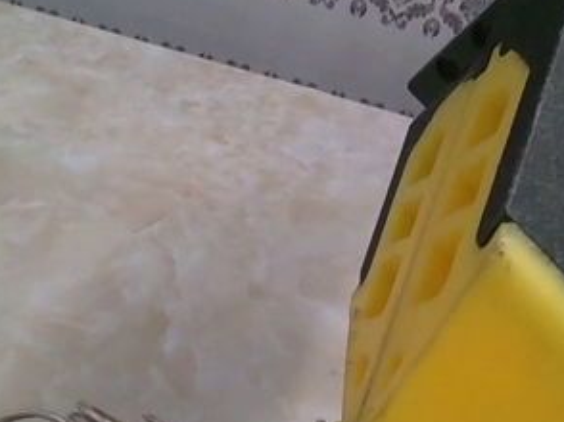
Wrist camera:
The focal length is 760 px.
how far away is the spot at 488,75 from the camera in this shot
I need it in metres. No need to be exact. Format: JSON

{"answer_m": 0.12}

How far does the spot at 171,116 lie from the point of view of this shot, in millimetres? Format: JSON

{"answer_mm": 489}

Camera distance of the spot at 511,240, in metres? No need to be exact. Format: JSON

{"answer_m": 0.09}

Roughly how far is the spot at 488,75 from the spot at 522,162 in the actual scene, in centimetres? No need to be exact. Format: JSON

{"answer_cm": 3}

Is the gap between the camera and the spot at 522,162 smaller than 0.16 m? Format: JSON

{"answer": true}

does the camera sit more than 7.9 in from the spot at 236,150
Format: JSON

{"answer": true}

